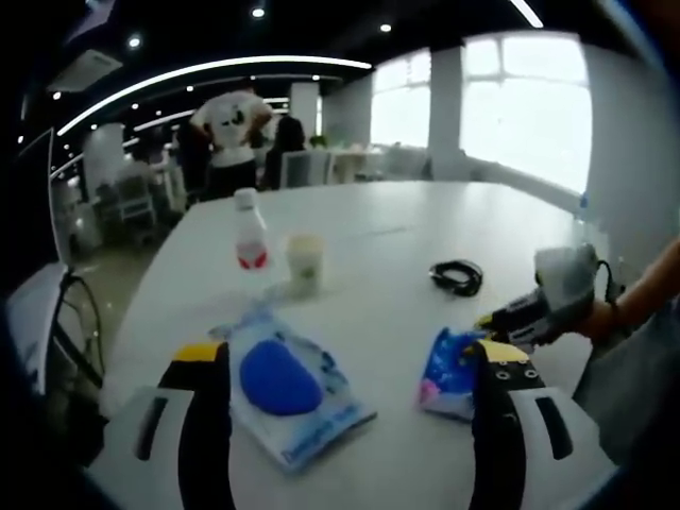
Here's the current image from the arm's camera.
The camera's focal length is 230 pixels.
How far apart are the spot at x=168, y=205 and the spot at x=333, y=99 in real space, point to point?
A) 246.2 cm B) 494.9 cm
B
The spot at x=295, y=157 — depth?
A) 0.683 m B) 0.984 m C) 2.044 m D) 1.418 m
D
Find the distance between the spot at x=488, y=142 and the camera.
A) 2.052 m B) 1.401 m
A
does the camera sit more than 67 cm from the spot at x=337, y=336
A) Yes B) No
B
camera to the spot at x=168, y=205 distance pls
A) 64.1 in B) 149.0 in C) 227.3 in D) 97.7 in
D
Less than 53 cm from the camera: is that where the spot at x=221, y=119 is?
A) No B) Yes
A
